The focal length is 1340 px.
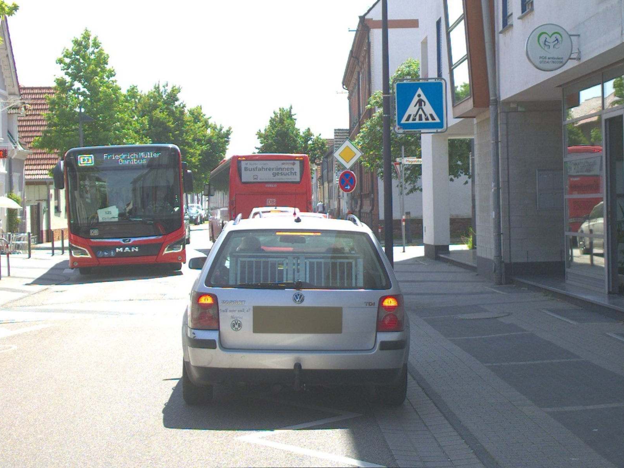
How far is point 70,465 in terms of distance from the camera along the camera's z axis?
26.5 feet

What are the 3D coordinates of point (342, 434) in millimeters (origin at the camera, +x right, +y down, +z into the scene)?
(204, 1347, 9034)

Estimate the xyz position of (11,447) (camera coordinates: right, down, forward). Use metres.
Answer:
(-1.94, 1.37, 8.66)

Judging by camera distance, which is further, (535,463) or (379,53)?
(379,53)

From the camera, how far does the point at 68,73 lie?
58.4 metres

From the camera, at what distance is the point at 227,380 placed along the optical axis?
31.2 feet

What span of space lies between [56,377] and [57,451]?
13.0 ft

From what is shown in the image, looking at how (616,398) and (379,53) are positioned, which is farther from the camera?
(379,53)

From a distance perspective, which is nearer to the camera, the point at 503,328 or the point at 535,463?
the point at 535,463

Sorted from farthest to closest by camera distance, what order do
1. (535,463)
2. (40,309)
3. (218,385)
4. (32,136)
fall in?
(32,136) > (40,309) > (218,385) > (535,463)

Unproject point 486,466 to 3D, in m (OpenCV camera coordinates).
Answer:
(1.03, 1.36, 7.86)

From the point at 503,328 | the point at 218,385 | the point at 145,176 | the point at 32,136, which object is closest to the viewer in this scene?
the point at 218,385

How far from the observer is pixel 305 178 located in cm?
4022

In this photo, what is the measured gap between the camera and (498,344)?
47.2ft

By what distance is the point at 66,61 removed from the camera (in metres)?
58.0

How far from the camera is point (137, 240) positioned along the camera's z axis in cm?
2935

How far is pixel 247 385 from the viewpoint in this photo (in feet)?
31.7

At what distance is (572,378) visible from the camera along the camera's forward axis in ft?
37.7

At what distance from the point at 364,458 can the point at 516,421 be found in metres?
1.62

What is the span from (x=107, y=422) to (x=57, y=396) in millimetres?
1700

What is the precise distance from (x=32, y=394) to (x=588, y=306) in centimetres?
914

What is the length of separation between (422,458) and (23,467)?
2433 millimetres

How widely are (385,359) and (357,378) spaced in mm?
233
